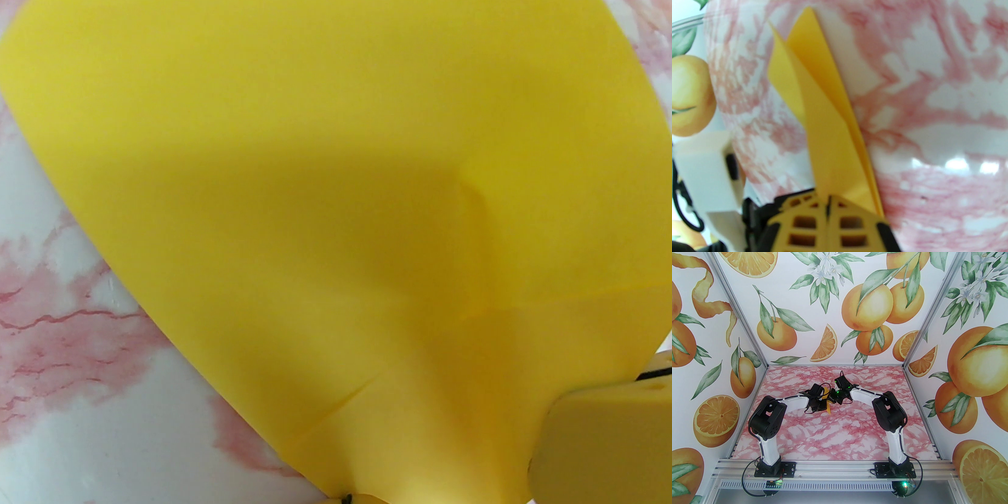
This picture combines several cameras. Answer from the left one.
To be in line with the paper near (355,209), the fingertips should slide 0.3 inches to the right.
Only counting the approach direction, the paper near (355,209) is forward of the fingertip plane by 0.5 inches.
